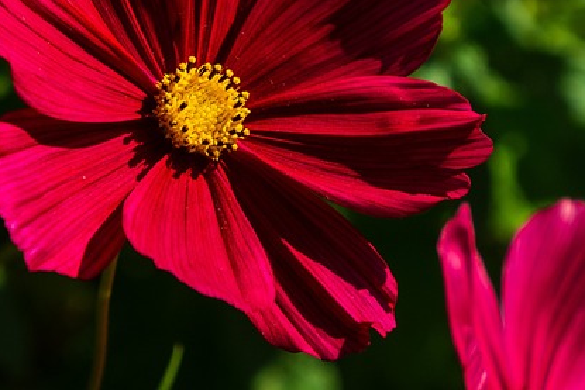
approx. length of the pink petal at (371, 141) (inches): 1.2
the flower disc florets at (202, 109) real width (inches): 0.5
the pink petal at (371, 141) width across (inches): 0.7
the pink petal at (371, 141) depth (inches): 9.1
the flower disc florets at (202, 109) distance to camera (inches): 9.1
